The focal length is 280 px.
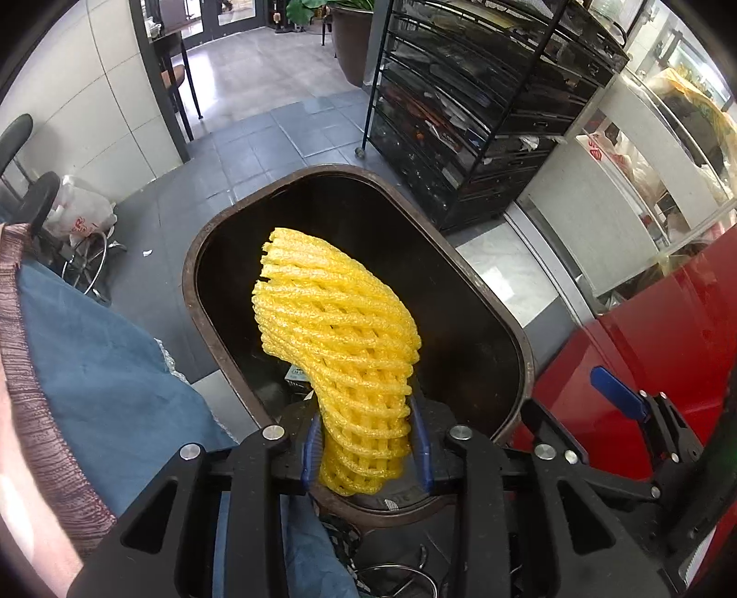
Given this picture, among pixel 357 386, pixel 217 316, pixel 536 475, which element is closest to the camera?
pixel 536 475

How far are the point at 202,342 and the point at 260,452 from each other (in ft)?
2.480

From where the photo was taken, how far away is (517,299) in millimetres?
848

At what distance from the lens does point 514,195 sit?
0.813 metres

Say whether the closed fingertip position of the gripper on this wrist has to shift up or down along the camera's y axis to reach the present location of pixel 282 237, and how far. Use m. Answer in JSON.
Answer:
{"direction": "up", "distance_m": 0.063}

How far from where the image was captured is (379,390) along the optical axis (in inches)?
3.54

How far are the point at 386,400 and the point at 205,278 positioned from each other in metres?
0.199

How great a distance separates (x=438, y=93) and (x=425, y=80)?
0.194 feet

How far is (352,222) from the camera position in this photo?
31.4cm

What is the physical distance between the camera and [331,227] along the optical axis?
1.070 ft

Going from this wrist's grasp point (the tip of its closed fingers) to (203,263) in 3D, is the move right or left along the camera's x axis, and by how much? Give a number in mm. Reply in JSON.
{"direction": "left", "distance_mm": 142}

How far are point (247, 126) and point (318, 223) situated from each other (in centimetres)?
111.3

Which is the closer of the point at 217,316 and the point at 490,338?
the point at 217,316

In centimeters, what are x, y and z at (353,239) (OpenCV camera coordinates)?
(-2.2, -8.6, 34.3)

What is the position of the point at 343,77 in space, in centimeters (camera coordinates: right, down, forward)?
(-18.8, -160.9, 147.7)

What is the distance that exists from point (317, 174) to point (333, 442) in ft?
0.784

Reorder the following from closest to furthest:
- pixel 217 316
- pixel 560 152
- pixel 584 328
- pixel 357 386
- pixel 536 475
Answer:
1. pixel 536 475
2. pixel 357 386
3. pixel 217 316
4. pixel 560 152
5. pixel 584 328

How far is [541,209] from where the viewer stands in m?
0.873

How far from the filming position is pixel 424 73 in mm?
534

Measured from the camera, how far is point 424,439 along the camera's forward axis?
7.8 centimetres

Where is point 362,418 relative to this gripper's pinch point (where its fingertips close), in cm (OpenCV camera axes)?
(-0.3, 0.1, -4.3)

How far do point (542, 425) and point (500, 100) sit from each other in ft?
1.881

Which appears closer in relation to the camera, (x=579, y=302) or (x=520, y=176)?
(x=520, y=176)

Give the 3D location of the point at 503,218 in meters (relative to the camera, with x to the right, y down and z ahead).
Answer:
(0.506, -0.345, 0.960)

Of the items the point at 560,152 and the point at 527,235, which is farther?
the point at 527,235

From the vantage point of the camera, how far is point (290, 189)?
0.802 ft

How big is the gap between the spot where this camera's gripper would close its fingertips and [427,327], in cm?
21.8
